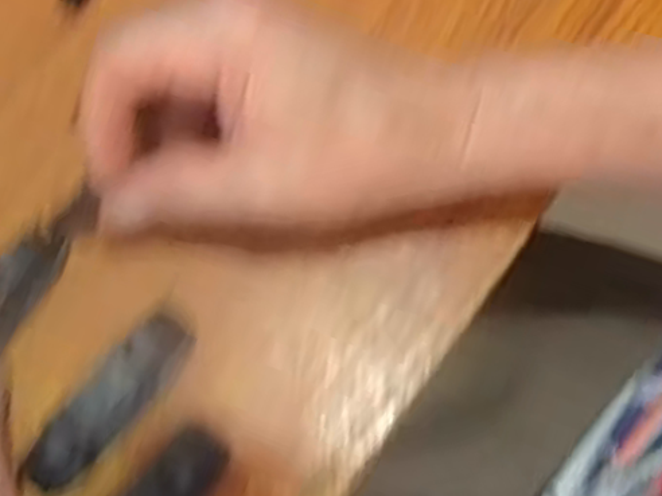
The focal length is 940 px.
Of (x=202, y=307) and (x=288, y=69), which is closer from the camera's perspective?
(x=288, y=69)

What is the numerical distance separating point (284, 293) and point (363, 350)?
0.033 metres

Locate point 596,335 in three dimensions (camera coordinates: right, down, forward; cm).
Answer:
(11.8, 3.9, 43.7)

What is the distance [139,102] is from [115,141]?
0.016m

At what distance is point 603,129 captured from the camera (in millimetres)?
298

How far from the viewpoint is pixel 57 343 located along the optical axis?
1.045ft

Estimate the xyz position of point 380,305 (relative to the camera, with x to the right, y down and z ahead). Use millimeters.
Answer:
(17, 20, 330)

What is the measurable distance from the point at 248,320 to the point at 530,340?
0.163 m

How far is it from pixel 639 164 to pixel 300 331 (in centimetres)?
12.1

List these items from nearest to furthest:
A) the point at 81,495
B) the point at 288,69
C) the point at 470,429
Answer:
the point at 288,69, the point at 81,495, the point at 470,429

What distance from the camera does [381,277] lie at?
331 mm

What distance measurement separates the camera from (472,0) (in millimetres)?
366

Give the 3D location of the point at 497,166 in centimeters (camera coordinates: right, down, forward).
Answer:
(5.1, -2.5, 29.8)

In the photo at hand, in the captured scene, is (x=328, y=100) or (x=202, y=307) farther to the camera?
(x=202, y=307)

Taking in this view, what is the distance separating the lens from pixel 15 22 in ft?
1.143

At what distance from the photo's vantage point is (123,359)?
303mm

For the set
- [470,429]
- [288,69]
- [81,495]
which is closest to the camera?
[288,69]

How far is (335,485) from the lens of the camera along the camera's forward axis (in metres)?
0.318

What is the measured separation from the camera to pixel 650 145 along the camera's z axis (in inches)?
11.79

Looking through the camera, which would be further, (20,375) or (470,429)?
(470,429)

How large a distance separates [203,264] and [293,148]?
0.219 ft

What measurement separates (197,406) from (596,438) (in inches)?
7.32

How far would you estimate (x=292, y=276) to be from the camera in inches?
12.96
